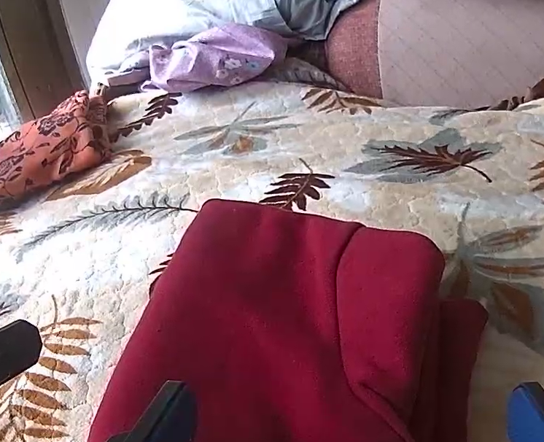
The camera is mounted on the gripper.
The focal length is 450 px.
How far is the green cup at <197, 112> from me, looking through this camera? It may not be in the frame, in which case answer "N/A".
N/A

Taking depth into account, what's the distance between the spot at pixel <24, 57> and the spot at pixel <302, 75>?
844 millimeters

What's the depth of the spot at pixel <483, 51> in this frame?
546 millimeters

